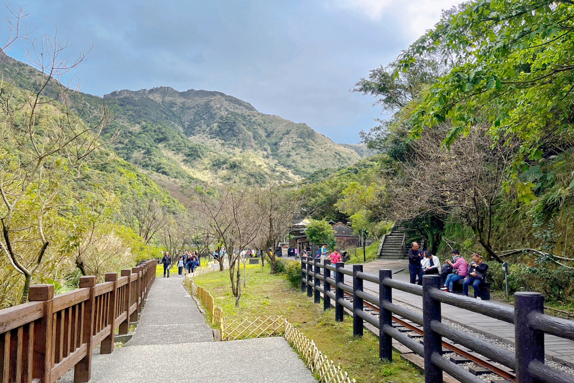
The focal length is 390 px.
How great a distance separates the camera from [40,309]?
307 cm

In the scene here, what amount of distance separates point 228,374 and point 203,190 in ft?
107

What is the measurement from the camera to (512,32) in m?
5.23

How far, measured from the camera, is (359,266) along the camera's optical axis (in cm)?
678

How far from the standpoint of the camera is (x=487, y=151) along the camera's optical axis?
14.5m

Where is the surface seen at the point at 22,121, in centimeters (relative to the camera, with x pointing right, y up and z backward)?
(-465, 123, -690)

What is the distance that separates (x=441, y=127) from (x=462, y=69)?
39.0 feet

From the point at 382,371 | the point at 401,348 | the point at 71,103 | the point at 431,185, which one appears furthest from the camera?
the point at 431,185

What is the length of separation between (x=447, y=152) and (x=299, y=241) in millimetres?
24671

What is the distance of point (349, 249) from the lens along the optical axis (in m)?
36.5

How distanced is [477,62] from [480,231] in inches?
293

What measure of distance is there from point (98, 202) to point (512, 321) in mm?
8208

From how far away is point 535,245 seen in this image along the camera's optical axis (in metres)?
11.9

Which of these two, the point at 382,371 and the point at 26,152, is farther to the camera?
the point at 26,152

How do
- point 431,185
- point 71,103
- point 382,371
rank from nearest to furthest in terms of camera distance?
1. point 382,371
2. point 71,103
3. point 431,185

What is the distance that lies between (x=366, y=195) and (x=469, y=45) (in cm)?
1632

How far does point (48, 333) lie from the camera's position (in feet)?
10.4

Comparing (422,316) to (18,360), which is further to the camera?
(422,316)

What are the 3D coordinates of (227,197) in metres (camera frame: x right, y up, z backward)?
(-2.35, -0.22, -15.37)

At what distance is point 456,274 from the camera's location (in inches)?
441

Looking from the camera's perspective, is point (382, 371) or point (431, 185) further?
point (431, 185)

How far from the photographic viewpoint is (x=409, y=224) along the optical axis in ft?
73.7

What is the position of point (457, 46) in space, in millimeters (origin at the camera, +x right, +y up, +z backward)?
(2594, 2208, -5965)
